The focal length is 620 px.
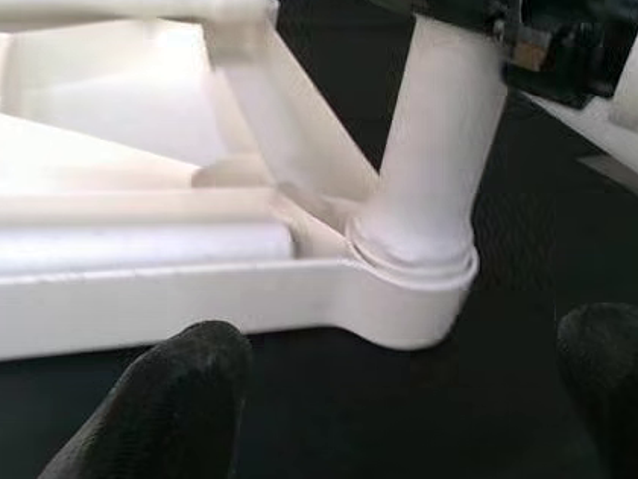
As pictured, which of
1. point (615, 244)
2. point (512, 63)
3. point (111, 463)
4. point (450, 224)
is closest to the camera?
point (111, 463)

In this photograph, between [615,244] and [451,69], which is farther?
[615,244]

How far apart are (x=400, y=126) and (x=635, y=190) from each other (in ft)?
0.97

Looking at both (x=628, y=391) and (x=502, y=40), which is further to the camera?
(x=502, y=40)

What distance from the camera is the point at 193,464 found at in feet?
0.23

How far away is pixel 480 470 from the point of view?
241 millimetres

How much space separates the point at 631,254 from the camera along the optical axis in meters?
0.38

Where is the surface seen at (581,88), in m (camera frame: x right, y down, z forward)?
(0.081, -0.046, 0.186)

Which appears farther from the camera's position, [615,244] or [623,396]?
[615,244]

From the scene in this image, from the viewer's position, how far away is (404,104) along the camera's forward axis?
247 millimetres

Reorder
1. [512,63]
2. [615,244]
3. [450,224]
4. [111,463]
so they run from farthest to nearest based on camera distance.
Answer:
[615,244] > [450,224] > [512,63] > [111,463]

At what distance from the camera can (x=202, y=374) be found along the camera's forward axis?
0.08 meters

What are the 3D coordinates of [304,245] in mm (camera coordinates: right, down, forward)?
(-6, 3, 282)

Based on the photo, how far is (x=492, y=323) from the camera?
30.9cm

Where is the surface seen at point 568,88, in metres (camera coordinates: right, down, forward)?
(0.078, -0.047, 0.188)

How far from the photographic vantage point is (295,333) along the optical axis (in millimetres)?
285

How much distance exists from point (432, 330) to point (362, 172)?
82 millimetres

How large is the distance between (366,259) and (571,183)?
0.26 metres

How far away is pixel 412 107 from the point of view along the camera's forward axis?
0.24 m

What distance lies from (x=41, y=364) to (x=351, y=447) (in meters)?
0.13

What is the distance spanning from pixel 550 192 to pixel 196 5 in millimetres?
272

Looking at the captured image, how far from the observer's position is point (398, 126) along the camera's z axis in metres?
0.25

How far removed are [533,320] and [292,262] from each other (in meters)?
0.14
